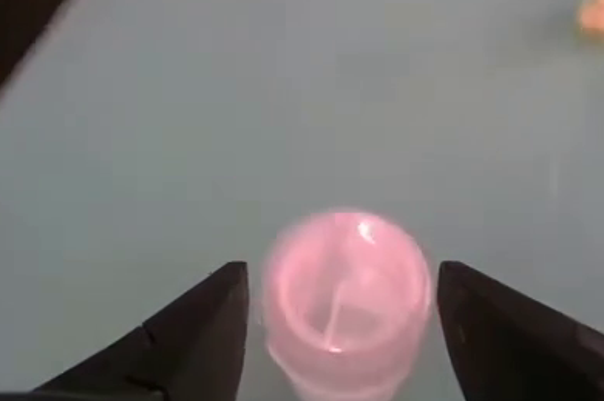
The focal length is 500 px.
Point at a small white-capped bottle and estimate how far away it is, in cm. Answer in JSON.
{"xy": [346, 313], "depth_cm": 9.0}
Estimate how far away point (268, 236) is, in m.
0.16
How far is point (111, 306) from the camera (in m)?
0.15
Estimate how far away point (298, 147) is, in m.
0.18
